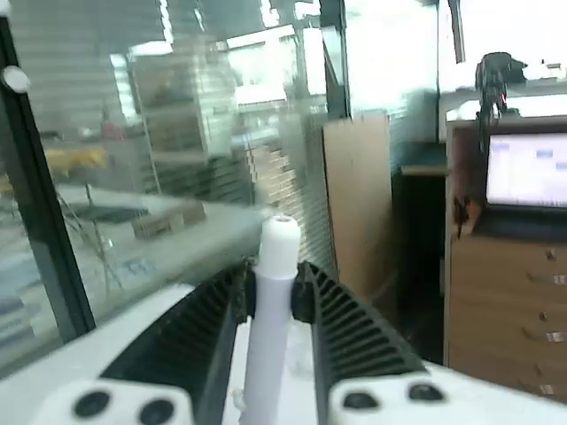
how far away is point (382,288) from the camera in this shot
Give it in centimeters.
~203.2 centimeters

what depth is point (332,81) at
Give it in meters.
~1.526 meters

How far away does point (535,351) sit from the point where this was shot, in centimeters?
~147.1 centimeters

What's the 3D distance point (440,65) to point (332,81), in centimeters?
~132.9 centimeters

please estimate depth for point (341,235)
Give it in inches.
~64.1 inches

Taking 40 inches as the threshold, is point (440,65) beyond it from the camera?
yep

